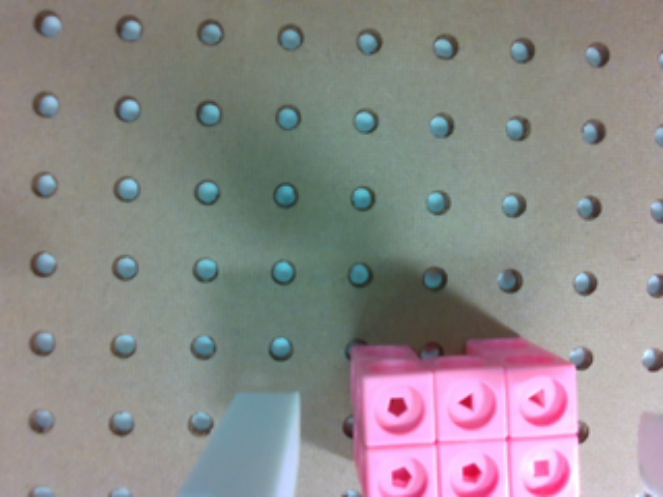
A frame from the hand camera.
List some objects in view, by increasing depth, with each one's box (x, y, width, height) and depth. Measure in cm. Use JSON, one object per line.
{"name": "pink plastic block", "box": [429, 356, 79, 85], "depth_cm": 16.7}
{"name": "pink plastic block", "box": [352, 352, 83, 95], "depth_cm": 16.8}
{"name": "pink plastic block", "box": [466, 338, 112, 99], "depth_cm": 16.9}
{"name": "pink plastic block", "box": [508, 437, 72, 60], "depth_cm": 17.1}
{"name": "pink plastic block", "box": [437, 441, 73, 56], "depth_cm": 17.1}
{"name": "pink plastic block", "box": [358, 445, 81, 52], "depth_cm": 17.1}

